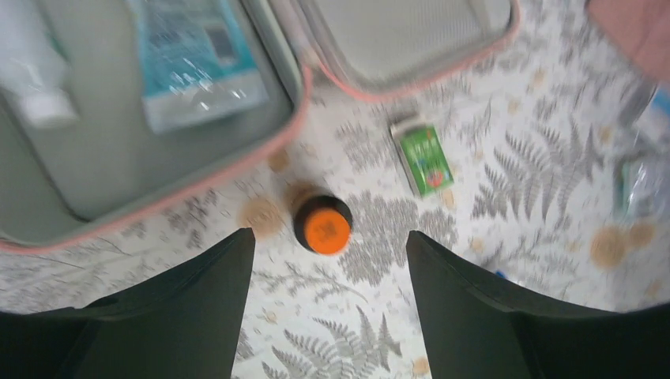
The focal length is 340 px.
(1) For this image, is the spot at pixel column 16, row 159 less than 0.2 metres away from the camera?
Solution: No.
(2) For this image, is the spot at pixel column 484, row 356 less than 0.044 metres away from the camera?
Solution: No.
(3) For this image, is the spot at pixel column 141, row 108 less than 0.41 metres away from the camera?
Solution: Yes.
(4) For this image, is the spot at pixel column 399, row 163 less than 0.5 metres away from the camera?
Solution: Yes.
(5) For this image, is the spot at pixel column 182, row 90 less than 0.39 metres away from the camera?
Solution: Yes.
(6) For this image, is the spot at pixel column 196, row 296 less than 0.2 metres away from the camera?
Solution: Yes.
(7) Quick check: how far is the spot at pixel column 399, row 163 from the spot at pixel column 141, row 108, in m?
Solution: 0.228
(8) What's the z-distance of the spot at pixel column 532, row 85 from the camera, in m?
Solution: 0.332
